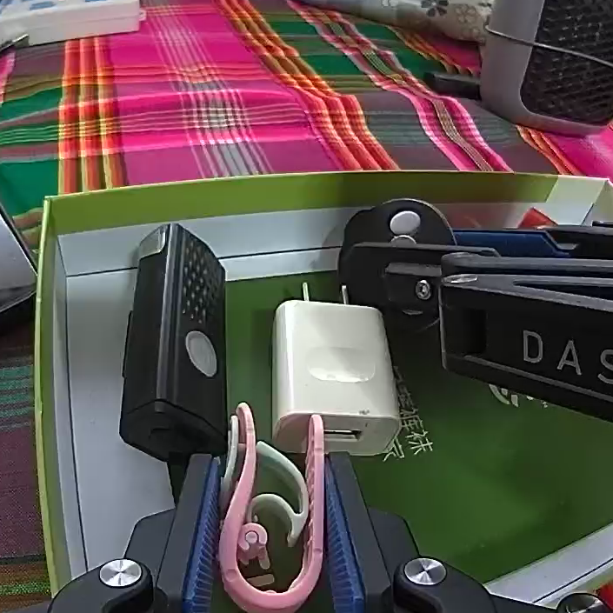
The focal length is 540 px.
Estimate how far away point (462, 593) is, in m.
0.069
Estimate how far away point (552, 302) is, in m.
0.075
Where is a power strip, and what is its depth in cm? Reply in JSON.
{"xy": [89, 9], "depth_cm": 30.6}
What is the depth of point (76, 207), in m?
0.153
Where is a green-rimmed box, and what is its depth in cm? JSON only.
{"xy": [538, 499], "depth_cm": 14.0}
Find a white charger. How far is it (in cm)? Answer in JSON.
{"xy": [331, 349], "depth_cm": 14.1}
